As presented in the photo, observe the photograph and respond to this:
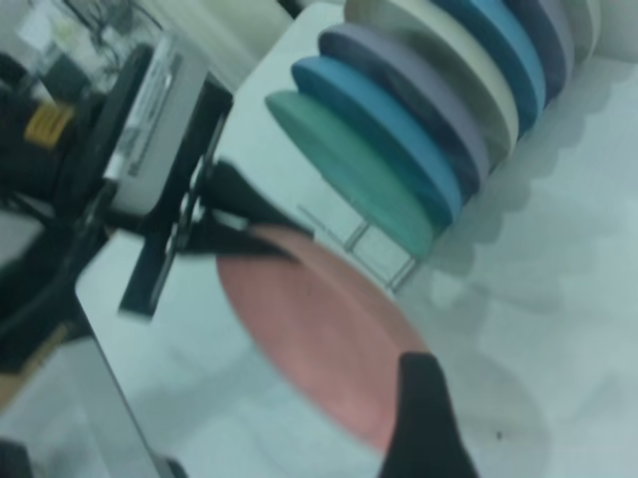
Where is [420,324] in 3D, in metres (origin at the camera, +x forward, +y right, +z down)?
(0.542, 0.095, 0.072)

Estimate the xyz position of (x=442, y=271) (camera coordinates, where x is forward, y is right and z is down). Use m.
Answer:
(0.556, 0.118, 0.025)

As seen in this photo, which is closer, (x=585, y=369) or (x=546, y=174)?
(x=585, y=369)

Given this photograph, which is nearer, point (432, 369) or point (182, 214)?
point (432, 369)

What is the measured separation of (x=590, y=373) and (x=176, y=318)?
0.494 metres

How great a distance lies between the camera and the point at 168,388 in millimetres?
706

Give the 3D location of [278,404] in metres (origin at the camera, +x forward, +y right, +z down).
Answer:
(0.595, -0.034, 0.158)

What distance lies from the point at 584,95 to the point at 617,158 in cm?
8.3

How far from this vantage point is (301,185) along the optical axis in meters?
0.746

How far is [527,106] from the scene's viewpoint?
44.7cm

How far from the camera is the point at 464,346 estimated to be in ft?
1.661

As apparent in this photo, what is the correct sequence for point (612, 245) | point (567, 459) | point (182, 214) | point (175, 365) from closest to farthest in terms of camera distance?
point (182, 214) < point (567, 459) < point (612, 245) < point (175, 365)

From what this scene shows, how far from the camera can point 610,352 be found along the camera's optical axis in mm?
436

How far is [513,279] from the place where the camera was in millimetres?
509

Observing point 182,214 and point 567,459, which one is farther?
point 567,459

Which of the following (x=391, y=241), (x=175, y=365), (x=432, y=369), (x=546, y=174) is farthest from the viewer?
(x=175, y=365)

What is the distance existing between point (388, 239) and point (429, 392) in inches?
20.18

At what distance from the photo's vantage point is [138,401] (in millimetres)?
729

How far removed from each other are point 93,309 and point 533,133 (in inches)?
25.82

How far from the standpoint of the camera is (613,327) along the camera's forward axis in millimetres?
443

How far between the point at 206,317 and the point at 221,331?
1.56 inches

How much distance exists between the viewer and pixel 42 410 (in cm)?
83.7

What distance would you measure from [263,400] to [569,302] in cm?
30.5
